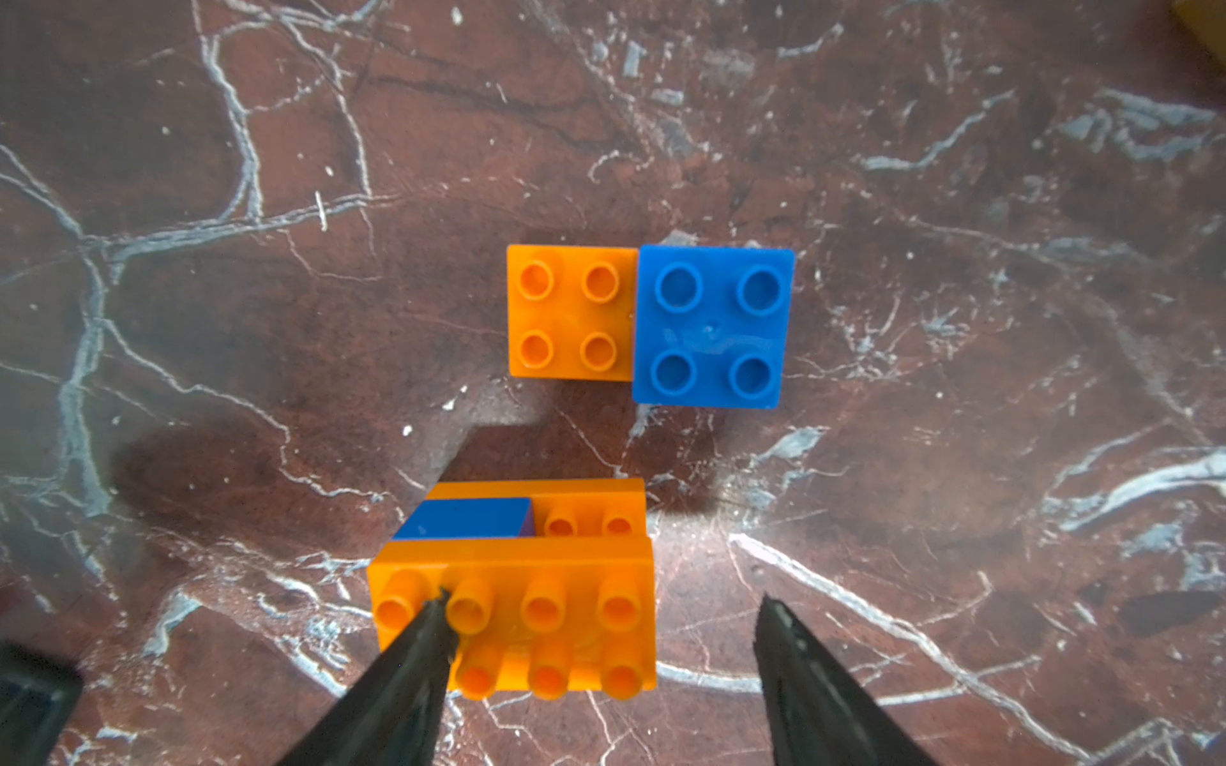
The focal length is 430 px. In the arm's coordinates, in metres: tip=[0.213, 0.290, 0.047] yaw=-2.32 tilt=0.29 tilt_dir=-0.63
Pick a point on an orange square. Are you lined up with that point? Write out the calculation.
Orange square: pixel (570, 311)
Spot straight below the gripper: (605, 621)
Offset right in the image ≈ -0.010 m
Offset up in the image ≈ 0.063 m
Image right, in the arm's axes = (cos(yaw), sin(yaw)) = (cos(-2.32), sin(-2.32)) = (-0.681, -0.732)
Image up, in the arm's axes = (-sin(yaw), cos(yaw)) = (0.732, -0.681)
Move = offset right × image right + offset up × image up = -0.010 × (-0.681, -0.732) + 0.063 × (0.732, -0.681) = (0.053, -0.036) m
Target = tip + move = (0.213, 0.290) + (0.053, -0.036) = (0.266, 0.254) m
Length of the move = √(0.053² + (-0.036)²) = 0.064 m
Lined up (within 0.02 m)? 0.064 ≥ 0.02, so no
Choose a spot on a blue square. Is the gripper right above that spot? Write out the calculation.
Blue square: pixel (712, 324)
Spot straight below the gripper: (605, 621)
Offset right in the image ≈ 0.021 m
Offset up in the image ≈ 0.061 m
Image right, in the arm's axes = (cos(yaw), sin(yaw)) = (cos(-2.32), sin(-2.32)) = (-0.681, -0.732)
Image up, in the arm's axes = (-sin(yaw), cos(yaw)) = (0.732, -0.681)
Move = offset right × image right + offset up × image up = 0.021 × (-0.681, -0.732) + 0.061 × (0.732, -0.681) = (0.030, -0.057) m
Target = tip + move = (0.213, 0.290) + (0.030, -0.057) = (0.243, 0.233) m
Length of the move = √(0.030² + (-0.057)²) = 0.064 m
Lined up (within 0.02 m)? 0.064 ≥ 0.02, so no
